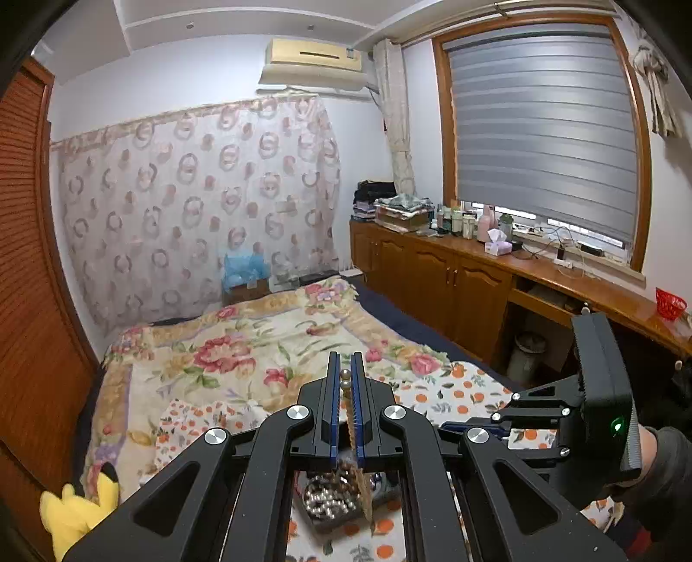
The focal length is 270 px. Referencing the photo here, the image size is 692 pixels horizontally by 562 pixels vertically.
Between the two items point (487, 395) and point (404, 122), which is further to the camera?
point (404, 122)

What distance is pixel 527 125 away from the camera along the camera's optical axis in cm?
113.1

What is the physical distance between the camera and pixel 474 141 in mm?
1530

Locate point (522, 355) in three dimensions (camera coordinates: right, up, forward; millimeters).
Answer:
(1094, -376, 1350)

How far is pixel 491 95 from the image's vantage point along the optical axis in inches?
48.81

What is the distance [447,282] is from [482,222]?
45.1 centimetres

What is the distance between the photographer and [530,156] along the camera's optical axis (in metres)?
1.214

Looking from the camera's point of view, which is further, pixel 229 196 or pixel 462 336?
pixel 229 196

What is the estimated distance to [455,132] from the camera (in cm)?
162.3

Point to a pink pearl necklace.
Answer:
(346, 383)

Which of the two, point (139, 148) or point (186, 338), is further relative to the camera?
point (139, 148)

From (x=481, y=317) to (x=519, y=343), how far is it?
36.2 centimetres

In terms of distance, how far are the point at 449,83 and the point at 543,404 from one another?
2222 millimetres

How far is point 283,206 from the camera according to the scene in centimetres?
198.8

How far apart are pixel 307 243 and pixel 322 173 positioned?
601mm

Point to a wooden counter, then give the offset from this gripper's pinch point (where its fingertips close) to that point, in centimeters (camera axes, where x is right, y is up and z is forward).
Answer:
[498, 260], offset (81.0, 21.7, 111.1)

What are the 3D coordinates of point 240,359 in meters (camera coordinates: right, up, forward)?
(-0.428, -0.263, 1.001)

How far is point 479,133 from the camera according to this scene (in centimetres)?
146.6

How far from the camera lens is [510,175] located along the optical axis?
1.391 m
